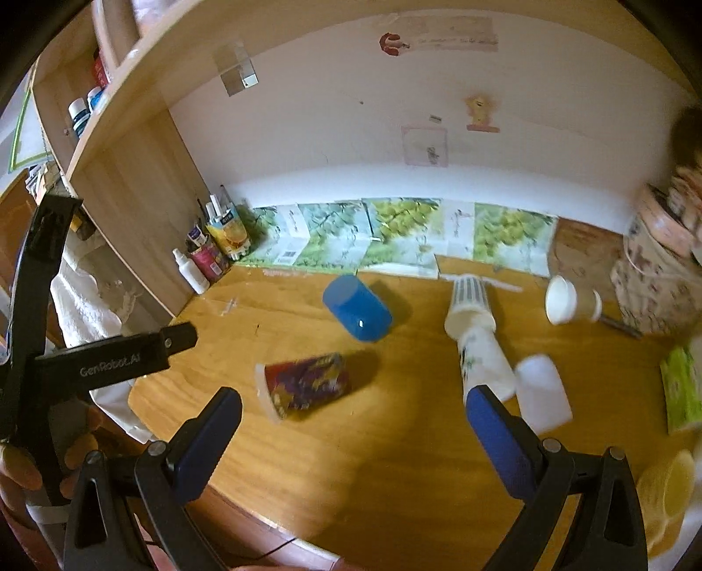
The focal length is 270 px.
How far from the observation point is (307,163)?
46.3cm

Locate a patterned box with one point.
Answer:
(654, 281)

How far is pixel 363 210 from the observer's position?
0.51m

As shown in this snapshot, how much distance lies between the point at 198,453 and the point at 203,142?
667mm

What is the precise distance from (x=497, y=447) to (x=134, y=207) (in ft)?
2.24

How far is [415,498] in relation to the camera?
0.851 ft

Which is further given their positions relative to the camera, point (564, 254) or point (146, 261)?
point (146, 261)

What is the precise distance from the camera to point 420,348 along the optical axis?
387mm

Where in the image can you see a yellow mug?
(667, 492)

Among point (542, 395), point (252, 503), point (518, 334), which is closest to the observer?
point (542, 395)

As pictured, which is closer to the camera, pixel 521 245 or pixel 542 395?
pixel 542 395

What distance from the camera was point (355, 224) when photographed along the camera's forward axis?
55.0cm

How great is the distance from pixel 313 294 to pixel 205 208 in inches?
15.66

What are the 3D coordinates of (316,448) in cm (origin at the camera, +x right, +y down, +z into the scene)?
(-5.2, 18.5, 32.6)

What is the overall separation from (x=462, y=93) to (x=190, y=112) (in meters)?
0.56

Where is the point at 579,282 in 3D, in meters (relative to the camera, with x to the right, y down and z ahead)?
(0.419, -0.051, 0.377)

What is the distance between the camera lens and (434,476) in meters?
0.27

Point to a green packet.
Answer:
(681, 390)

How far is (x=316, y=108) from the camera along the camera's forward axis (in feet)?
1.19

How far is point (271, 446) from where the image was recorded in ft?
1.11
